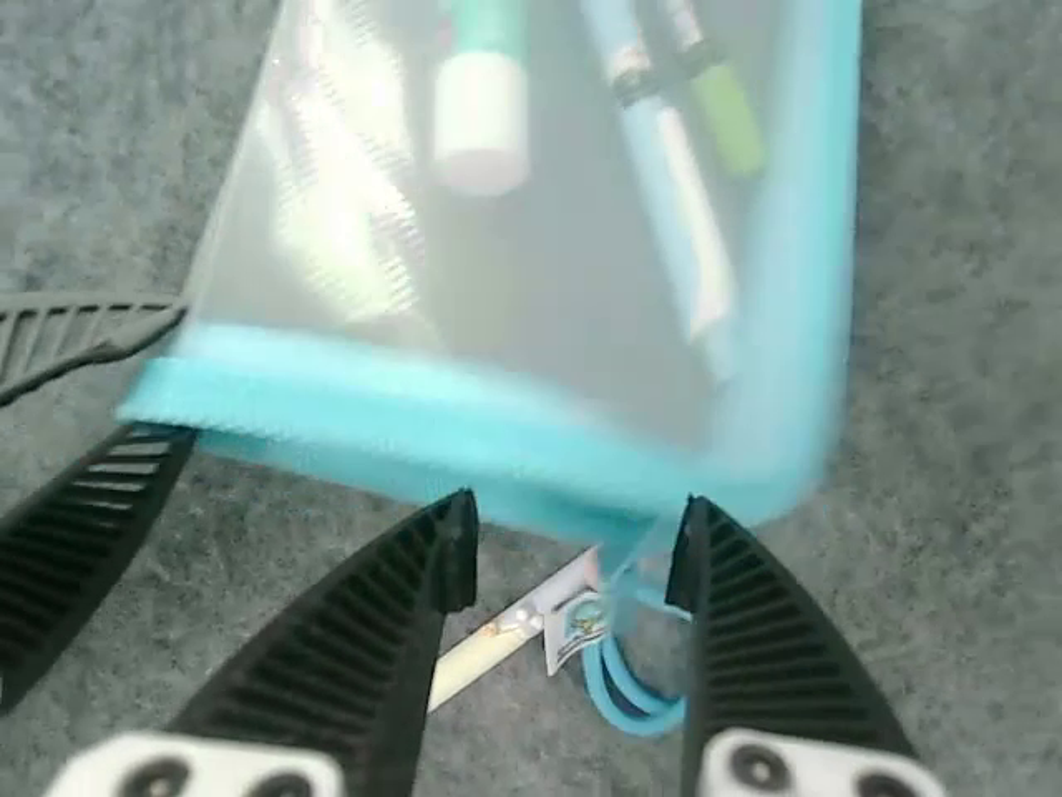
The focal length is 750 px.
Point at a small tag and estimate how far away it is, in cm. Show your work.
Pixel: (576, 623)
Edges: (545, 648), (603, 604)
Apparent size = sqrt((603 - 545)^2 + (648 - 604)^2) = 73 px
Physical size ≈ 2.4 cm
Depth = focal length * physical size / apparent size = 750 * 2.4 / 73 = 24.7 cm
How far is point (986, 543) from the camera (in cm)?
25.6
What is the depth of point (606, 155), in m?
0.219
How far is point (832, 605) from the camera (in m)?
0.256
